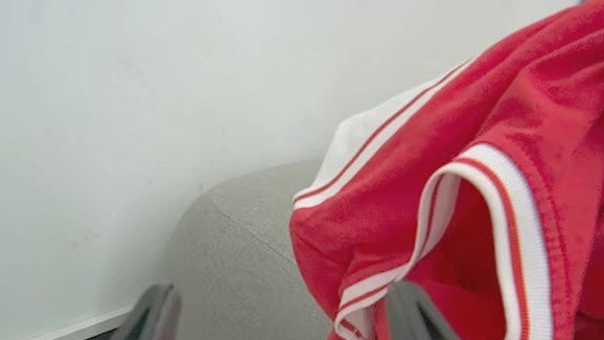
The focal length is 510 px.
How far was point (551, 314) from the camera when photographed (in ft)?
0.522

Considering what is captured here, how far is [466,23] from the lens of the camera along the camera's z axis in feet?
3.751

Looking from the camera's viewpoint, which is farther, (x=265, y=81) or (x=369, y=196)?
(x=265, y=81)

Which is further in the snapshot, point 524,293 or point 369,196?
point 369,196

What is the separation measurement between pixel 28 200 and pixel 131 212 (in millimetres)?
144

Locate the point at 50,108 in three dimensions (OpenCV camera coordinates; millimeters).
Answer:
(-270, -67, 550)

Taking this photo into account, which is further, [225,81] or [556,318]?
[225,81]

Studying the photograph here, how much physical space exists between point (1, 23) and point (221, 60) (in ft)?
0.912

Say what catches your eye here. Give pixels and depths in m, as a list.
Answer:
- clothing (540, 204): 0.169 m
- seat (247, 276): 0.515 m

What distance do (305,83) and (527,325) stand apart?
0.717 meters

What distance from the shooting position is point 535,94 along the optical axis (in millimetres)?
184

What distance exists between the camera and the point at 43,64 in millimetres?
530

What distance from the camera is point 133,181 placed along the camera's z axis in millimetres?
667

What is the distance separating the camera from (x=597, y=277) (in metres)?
0.195

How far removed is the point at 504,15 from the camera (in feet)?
4.144

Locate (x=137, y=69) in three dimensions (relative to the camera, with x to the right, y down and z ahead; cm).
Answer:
(-19.3, -11.6, 61.4)

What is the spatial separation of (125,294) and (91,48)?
0.350 m

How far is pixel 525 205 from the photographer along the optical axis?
0.167 meters
